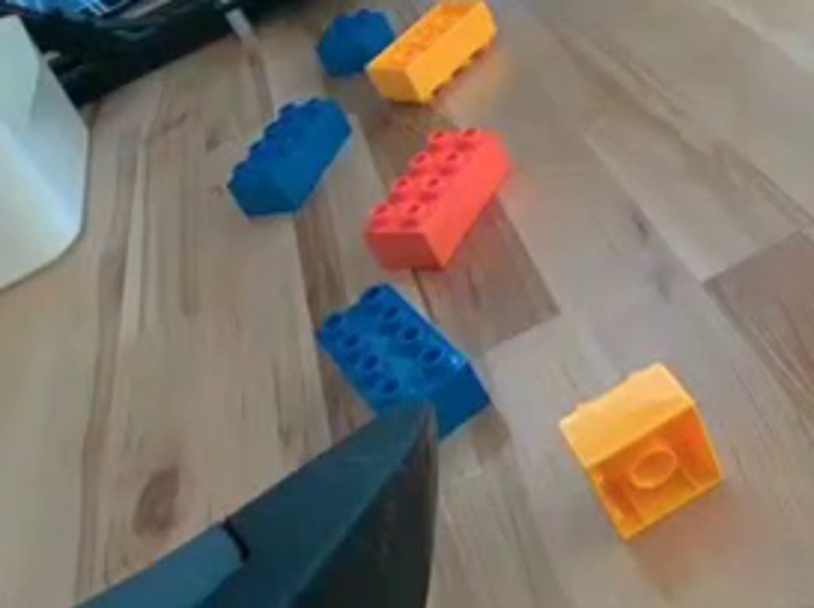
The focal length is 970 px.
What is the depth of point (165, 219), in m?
0.51
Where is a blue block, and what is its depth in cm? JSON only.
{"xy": [401, 362], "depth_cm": 31.2}
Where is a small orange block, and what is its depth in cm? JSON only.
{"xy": [633, 430], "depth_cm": 24.3}
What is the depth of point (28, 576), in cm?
32.9
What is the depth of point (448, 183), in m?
0.39
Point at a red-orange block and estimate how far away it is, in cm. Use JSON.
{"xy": [421, 222], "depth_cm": 37.1}
